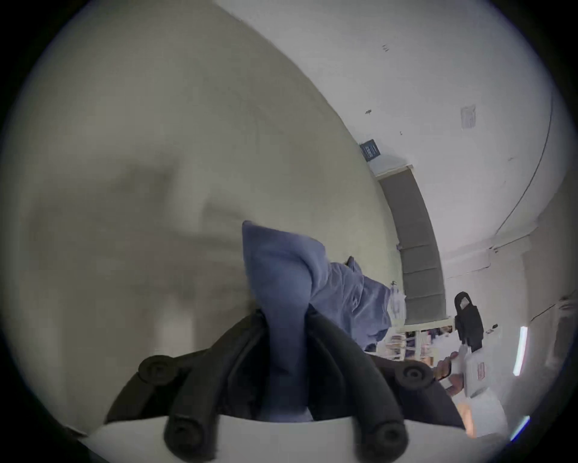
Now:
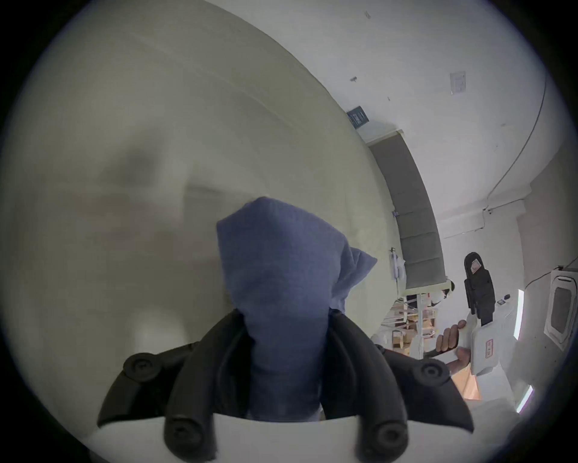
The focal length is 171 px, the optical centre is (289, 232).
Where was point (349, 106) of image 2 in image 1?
[362, 139]
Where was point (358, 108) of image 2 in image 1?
[371, 141]
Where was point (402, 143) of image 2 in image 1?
[411, 178]
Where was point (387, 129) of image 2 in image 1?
[397, 164]
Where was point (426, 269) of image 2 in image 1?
[427, 305]
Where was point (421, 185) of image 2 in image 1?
[427, 221]
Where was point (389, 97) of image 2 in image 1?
[401, 131]
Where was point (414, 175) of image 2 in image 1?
[421, 211]
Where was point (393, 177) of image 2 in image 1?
[400, 212]
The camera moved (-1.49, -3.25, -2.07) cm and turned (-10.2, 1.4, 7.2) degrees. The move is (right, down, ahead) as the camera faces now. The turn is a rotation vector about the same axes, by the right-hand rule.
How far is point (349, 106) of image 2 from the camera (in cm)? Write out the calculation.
Same point in image 1: (362, 139)
Lens distortion: too large to triangulate
Depth ~ 90.7 cm
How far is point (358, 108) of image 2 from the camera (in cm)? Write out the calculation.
Same point in image 1: (371, 141)
Lens distortion: too large to triangulate
Depth ~ 90.9 cm
